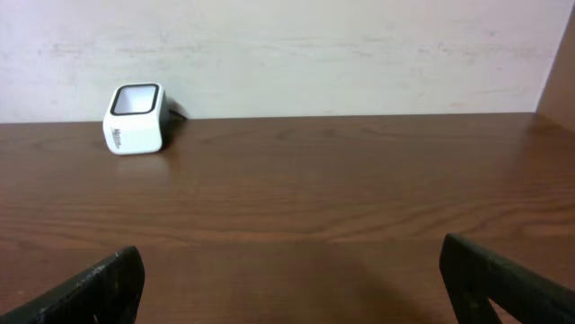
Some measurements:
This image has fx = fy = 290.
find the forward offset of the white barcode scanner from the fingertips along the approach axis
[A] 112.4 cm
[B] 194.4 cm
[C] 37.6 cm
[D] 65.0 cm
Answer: C
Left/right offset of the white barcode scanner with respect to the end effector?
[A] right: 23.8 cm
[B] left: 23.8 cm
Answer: B
